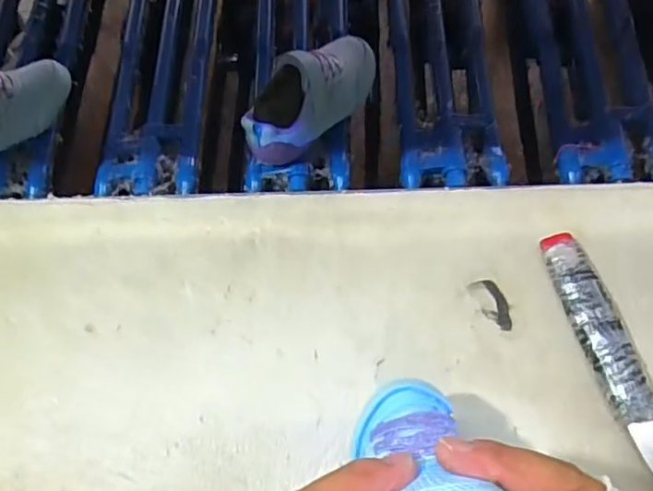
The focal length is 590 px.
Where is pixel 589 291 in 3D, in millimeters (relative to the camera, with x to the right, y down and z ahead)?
(170, 30, 379)

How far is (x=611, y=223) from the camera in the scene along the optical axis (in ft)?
1.354

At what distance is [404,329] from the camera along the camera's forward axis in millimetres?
395

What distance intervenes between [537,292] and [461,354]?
67 millimetres

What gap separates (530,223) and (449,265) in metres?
0.066

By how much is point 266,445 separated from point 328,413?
0.045m

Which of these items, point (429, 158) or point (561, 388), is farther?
point (429, 158)

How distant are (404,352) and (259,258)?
122 mm

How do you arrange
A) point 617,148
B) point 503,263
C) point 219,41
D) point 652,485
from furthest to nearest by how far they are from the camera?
1. point 219,41
2. point 617,148
3. point 503,263
4. point 652,485

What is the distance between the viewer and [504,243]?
1.355ft

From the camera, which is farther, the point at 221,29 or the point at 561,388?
the point at 221,29

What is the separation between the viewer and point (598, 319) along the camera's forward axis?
0.372 meters

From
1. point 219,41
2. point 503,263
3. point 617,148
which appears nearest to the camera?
point 503,263

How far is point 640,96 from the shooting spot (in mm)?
542

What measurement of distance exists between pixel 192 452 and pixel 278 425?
0.184 feet

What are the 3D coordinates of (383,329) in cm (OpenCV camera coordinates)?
(3.8, 5.6, 39.6)

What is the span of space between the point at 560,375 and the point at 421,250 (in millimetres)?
122

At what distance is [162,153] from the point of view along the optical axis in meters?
0.541

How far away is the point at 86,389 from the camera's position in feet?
1.285

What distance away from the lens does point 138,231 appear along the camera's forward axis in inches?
17.12

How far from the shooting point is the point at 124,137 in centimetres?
56.1

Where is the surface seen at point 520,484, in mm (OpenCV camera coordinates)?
(79, 97, 238)

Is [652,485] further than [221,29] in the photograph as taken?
No
